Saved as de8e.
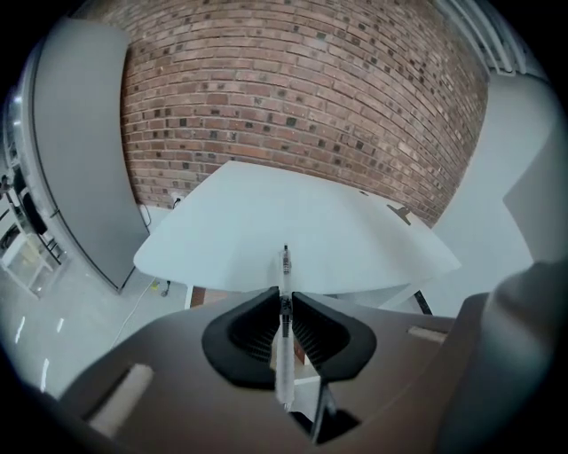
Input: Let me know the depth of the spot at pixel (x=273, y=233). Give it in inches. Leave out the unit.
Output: 10.4
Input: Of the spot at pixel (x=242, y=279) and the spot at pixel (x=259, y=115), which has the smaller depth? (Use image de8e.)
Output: spot at pixel (x=242, y=279)
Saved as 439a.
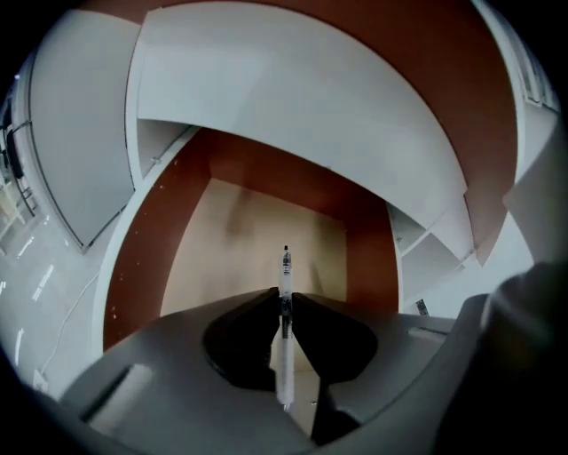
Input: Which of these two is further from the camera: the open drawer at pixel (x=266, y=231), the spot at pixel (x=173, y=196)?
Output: open drawer at pixel (x=266, y=231)
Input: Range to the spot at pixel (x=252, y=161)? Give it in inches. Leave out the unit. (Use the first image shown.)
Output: 25.2
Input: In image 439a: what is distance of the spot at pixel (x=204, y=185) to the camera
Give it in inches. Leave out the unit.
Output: 7.5
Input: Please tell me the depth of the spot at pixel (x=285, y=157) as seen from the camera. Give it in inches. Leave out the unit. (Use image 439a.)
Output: 6.7
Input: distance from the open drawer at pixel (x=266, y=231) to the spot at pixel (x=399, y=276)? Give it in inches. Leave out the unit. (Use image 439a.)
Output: 7.8
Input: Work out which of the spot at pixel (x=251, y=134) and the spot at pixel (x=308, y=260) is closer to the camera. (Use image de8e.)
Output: spot at pixel (x=308, y=260)
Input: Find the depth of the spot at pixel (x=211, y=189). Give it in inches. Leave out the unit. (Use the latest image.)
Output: 7.9
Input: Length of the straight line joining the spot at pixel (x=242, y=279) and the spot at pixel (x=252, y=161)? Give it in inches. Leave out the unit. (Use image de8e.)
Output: 24.5
